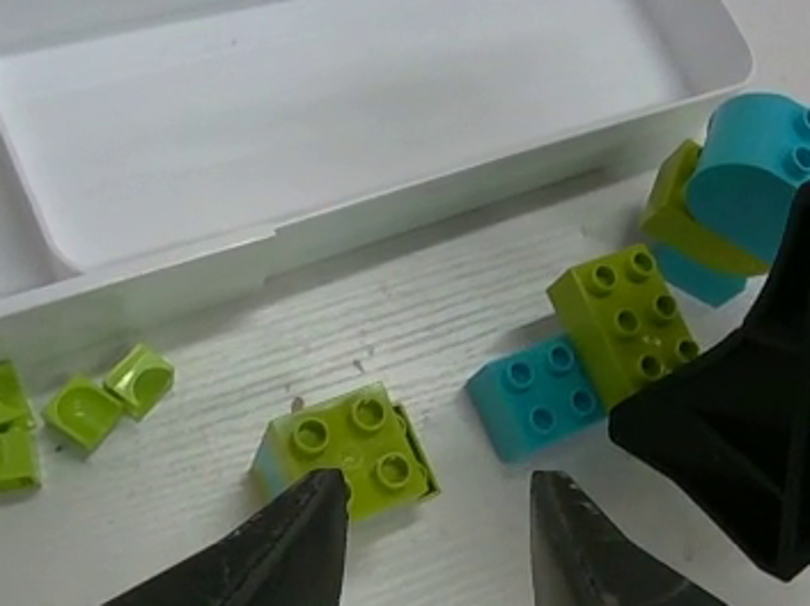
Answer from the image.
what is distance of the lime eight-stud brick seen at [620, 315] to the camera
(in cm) Looks like 28.7 cm.
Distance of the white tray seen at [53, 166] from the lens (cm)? That's 27.9 cm.
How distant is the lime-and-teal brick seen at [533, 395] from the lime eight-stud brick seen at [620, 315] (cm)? Estimated: 3.8 cm.
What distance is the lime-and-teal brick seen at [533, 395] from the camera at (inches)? Around 11.5 in.
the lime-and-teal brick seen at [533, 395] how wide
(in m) It measures about 0.038 m.
